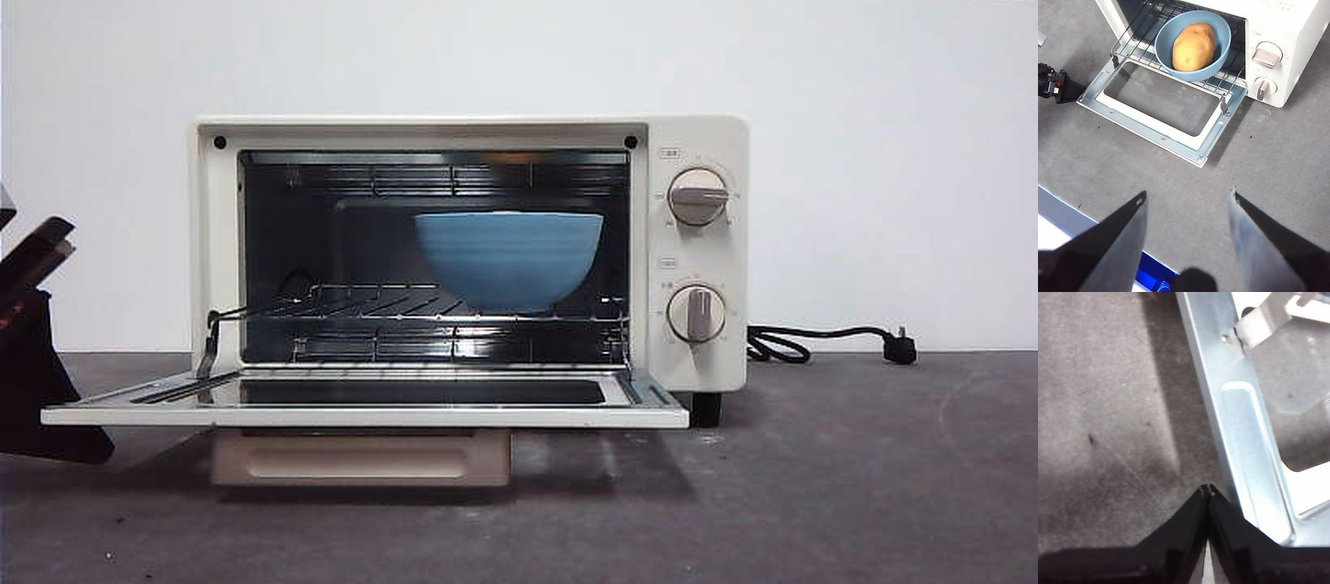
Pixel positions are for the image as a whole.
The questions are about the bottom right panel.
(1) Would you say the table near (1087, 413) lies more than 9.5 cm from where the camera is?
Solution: Yes
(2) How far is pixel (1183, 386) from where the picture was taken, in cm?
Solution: Roughly 16.5 cm
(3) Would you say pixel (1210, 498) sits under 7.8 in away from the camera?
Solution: Yes
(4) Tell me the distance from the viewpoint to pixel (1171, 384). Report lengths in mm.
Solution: Roughly 161 mm
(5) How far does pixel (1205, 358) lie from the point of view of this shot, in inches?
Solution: Roughly 4.4 in
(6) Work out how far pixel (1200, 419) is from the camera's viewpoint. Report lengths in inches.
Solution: Roughly 6.5 in
